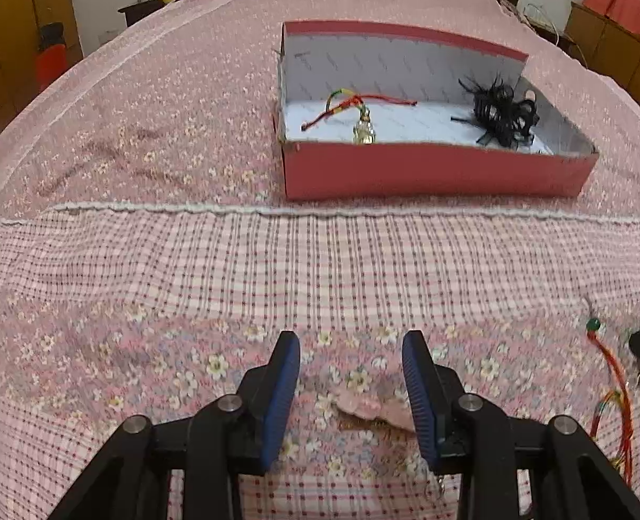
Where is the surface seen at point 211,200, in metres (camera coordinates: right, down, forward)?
(-0.076, -0.041, 0.216)

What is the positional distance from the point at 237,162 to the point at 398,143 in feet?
0.410

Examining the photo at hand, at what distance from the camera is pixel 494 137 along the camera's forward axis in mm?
273

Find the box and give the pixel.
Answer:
[432,179]

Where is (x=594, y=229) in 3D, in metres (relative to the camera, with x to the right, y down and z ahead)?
(0.242, -0.028, 0.210)

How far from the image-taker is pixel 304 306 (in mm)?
171

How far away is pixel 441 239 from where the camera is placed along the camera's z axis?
19.5 centimetres

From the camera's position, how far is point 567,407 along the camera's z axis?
4.87 inches

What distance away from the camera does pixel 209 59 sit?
393mm

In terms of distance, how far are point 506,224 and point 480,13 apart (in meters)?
1.210

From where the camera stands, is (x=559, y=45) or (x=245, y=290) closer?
(x=245, y=290)

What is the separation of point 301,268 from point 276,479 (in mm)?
113

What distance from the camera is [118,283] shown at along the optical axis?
168 mm

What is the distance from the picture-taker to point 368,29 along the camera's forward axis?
0.253 metres

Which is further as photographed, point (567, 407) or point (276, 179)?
point (276, 179)

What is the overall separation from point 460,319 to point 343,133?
7.21 inches

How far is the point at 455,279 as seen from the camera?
17.9 centimetres

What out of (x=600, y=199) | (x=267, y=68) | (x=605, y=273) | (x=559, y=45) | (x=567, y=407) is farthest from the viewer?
(x=559, y=45)
